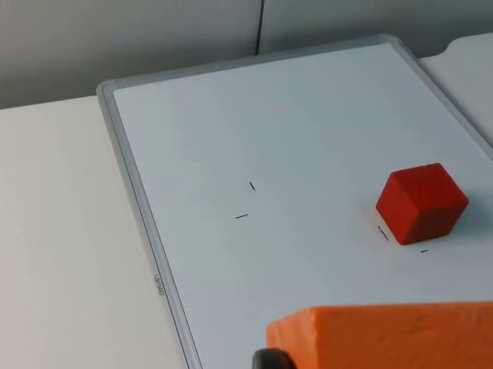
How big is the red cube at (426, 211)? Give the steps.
Real size ≈ 7.4 cm
Edges: (399, 171), (443, 235)
Size in the image = √((443 - 399)² + (235 - 171)²) = 78 px
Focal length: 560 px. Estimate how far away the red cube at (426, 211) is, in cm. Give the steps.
Distance = focal length × real size / size in the image = 560 × 7.4 / 78 = 53.1 cm
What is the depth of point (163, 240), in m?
0.520
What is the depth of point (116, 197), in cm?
55.9
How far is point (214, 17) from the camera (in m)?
0.676
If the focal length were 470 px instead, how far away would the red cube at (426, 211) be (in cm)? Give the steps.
Distance = focal length × real size / size in the image = 470 × 7.4 / 78 = 44.6 cm
